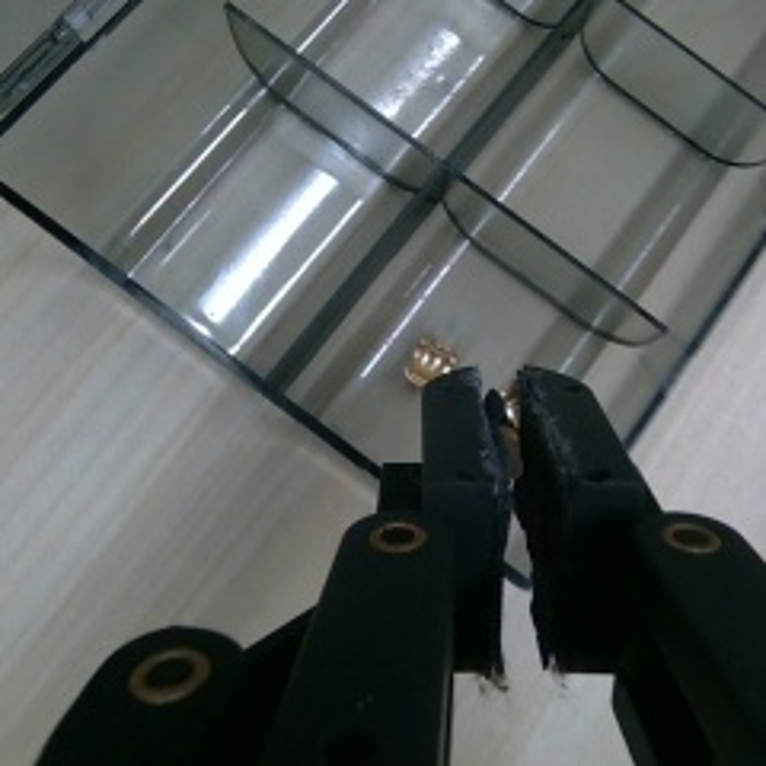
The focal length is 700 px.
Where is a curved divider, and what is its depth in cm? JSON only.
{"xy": [646, 62], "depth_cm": 18.1}
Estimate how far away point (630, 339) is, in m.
0.16
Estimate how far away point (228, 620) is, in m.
0.15
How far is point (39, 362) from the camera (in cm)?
15.8
